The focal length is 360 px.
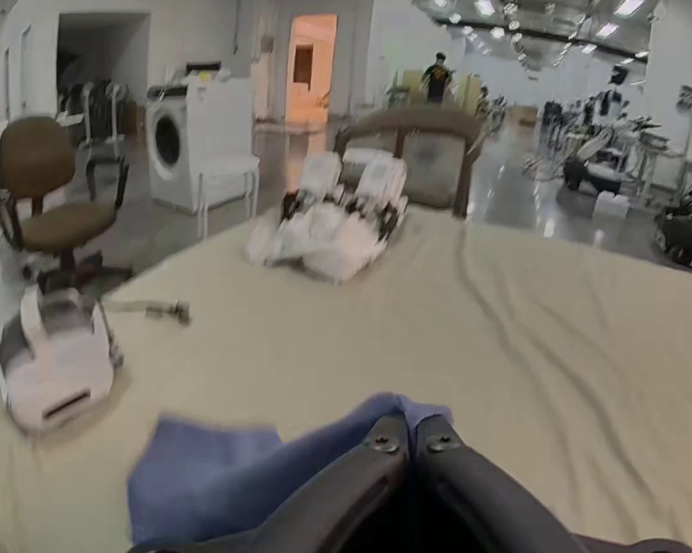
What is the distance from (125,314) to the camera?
603 millimetres

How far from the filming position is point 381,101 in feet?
21.231

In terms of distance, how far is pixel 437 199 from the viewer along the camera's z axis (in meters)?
1.346

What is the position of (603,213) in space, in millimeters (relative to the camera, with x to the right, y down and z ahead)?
(2406, -585, 2790)

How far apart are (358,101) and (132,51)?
4.682 m

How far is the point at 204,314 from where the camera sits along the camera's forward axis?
2.011 feet

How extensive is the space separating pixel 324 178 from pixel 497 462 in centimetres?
80.9

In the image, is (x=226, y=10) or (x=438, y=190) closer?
(x=438, y=190)

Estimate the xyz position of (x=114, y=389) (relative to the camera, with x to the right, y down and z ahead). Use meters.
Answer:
(-0.338, 0.162, 0.447)

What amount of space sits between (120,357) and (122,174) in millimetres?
1219

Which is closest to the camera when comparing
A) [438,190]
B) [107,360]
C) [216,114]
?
[107,360]

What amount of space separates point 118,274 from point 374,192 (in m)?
1.359

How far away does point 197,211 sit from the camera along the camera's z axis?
2347 mm

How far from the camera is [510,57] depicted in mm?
5790

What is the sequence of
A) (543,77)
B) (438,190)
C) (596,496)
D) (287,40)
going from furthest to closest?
1. (287,40)
2. (543,77)
3. (438,190)
4. (596,496)

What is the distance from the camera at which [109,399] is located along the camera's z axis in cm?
42.9

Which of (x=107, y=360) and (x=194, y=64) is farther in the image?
(x=194, y=64)

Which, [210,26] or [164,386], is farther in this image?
[210,26]

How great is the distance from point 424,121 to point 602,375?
59.99 inches

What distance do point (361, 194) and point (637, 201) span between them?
3.846m

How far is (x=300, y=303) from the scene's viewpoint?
649mm

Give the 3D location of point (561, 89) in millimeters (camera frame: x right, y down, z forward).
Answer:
(4023, -3652, 5491)

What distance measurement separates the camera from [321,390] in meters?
0.471
